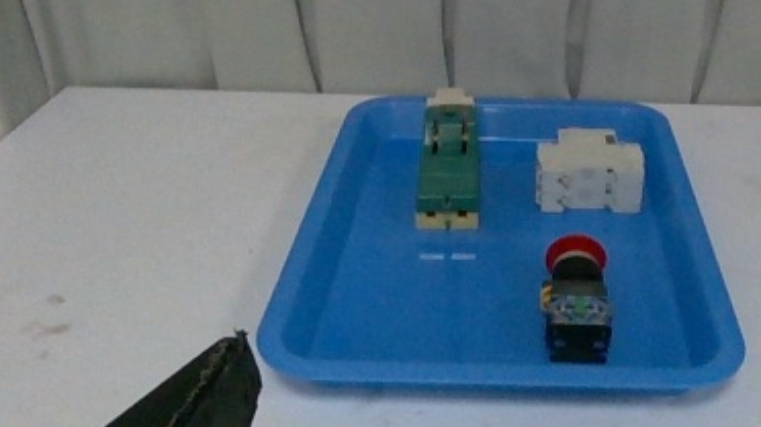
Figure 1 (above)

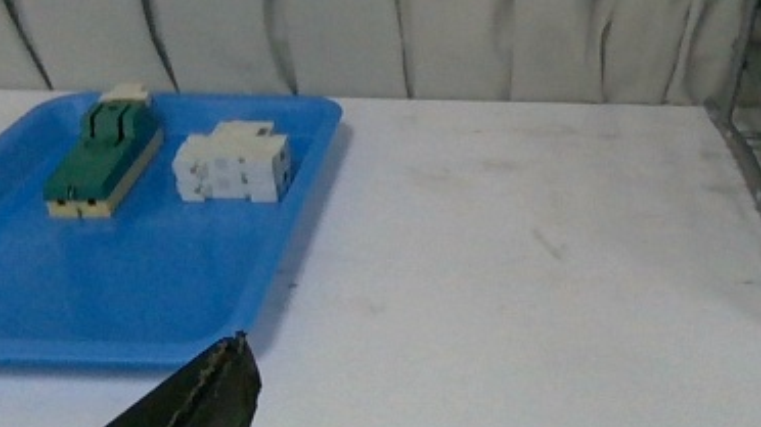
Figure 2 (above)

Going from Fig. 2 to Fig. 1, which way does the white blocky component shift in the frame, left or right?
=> Right.
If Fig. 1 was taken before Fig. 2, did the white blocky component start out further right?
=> Yes.
